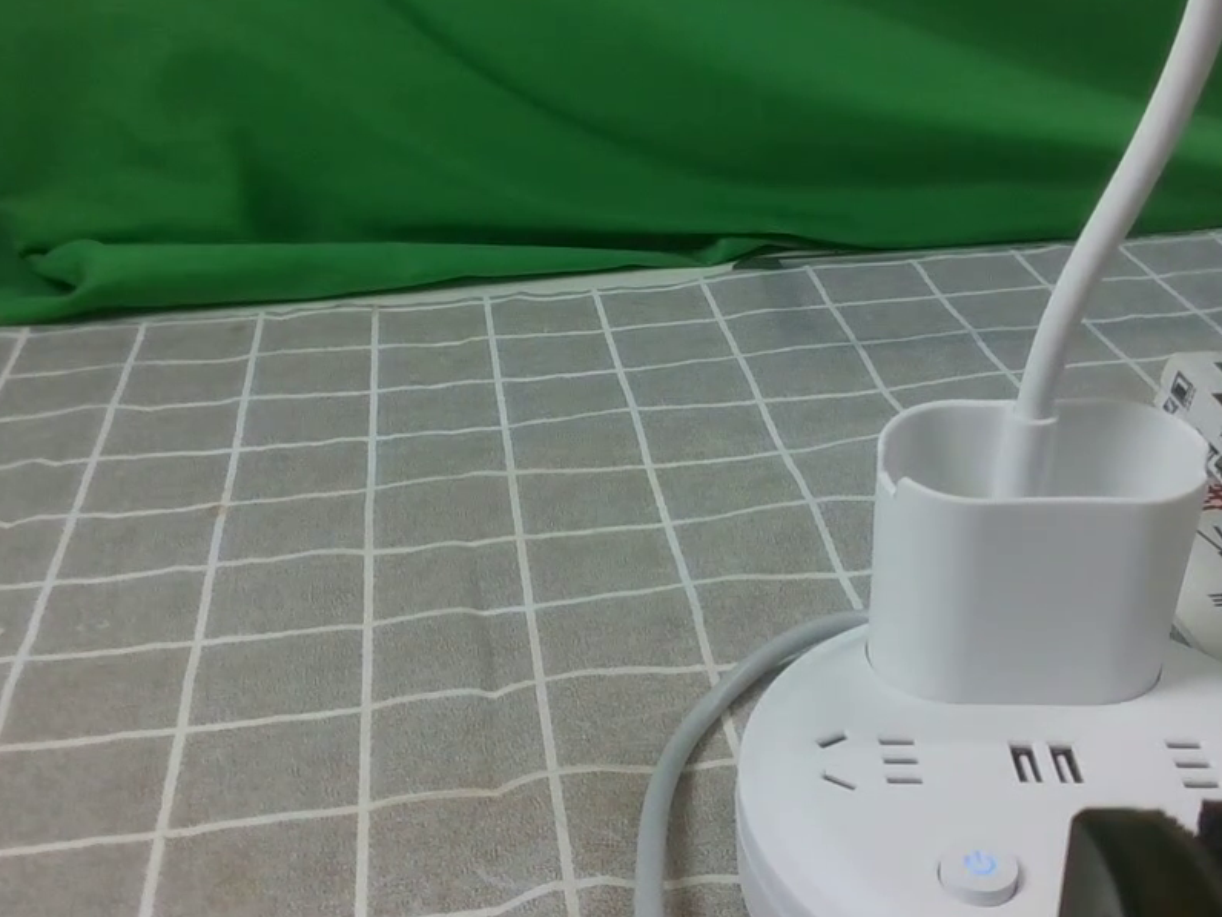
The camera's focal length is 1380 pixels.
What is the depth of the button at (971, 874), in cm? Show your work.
Physical span ≈ 1.5 cm
Edges: (939, 867), (1018, 885)
Span in pixels = √((1018 − 939)² + (885 − 867)²) = 81 px
Distance = focal length × physical span ÷ span in pixels = 1380 × 1.5 ÷ 81 = 25.6 cm
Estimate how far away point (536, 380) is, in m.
0.521
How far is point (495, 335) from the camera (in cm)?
55.6
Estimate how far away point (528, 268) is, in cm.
60.5
